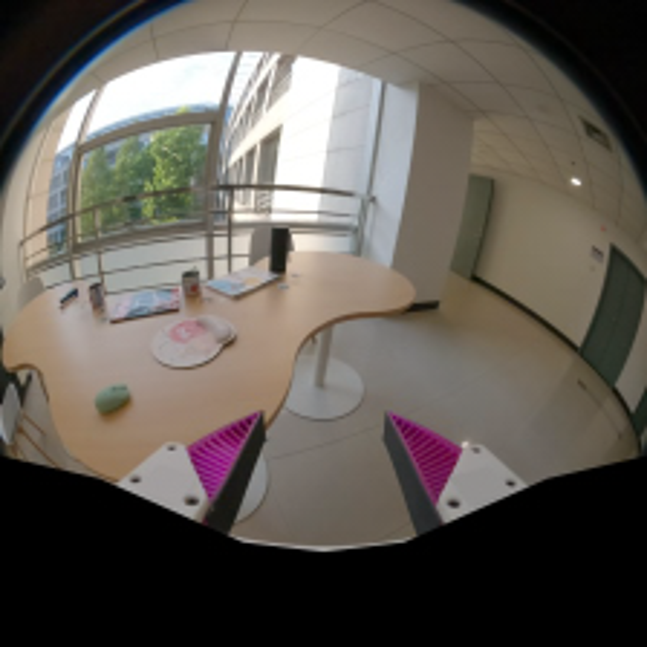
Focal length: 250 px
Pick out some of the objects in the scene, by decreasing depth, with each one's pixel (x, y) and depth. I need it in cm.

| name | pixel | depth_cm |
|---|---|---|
| green door | [480, 189] | 374.8 |
| white chair | [261, 235] | 176.5 |
| colorful magazine | [249, 278] | 102.0 |
| printed cup | [192, 278] | 80.6 |
| colorful magazine | [125, 307] | 70.7 |
| white computer mouse | [220, 330] | 66.4 |
| round pink mouse pad | [189, 342] | 61.4 |

